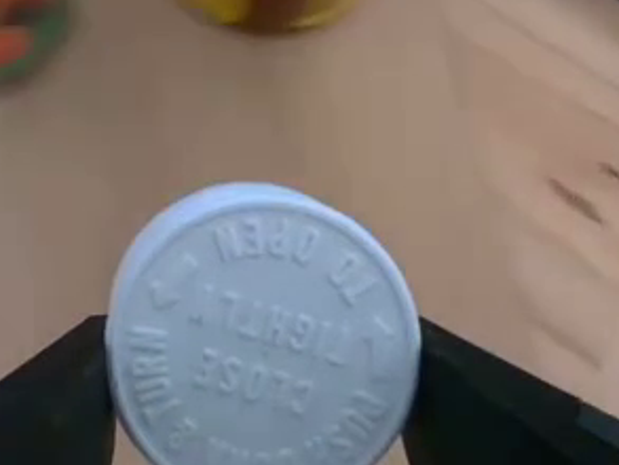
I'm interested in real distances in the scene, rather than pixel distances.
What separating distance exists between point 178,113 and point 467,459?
160 millimetres

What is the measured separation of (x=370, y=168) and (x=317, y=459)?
0.148 metres

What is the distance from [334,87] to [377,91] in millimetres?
14

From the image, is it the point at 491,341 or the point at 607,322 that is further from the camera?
the point at 607,322

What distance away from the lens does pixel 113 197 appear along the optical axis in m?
0.211

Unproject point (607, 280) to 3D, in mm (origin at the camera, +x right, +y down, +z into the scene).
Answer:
(116, 19, 294)

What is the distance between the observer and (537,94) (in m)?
0.295

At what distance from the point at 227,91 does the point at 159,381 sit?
0.150 meters

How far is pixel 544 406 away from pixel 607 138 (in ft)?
0.810

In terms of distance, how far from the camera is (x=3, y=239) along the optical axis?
0.667 feet

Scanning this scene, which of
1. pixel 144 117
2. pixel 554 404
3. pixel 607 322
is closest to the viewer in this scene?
pixel 554 404

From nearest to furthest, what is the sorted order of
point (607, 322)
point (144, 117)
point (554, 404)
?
point (554, 404), point (144, 117), point (607, 322)

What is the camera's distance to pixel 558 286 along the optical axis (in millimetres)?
288

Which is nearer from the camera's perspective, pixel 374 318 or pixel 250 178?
pixel 374 318

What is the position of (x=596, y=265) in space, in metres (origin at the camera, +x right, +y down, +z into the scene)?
(0.112, 0.013, 0.293)

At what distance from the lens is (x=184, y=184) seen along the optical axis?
8.52 inches

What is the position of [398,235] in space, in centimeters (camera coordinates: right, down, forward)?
(2.7, 0.1, 22.9)

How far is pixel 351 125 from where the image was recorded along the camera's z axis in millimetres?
229

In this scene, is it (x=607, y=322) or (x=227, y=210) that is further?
(x=607, y=322)

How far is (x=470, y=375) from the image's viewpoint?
8.6cm

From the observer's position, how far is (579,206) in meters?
0.294

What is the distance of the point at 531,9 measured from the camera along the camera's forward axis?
11.70 inches
